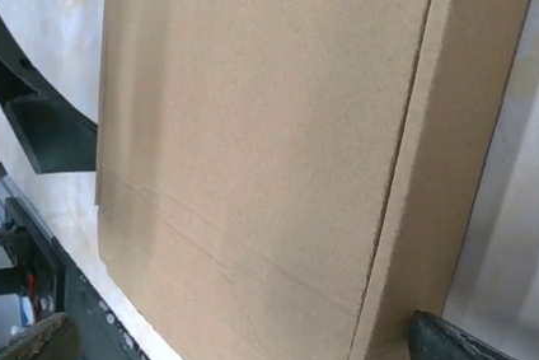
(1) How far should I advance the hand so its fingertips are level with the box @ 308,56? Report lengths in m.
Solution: 0.054 m.
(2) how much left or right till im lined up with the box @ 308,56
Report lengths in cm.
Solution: Right by 1.7 cm.
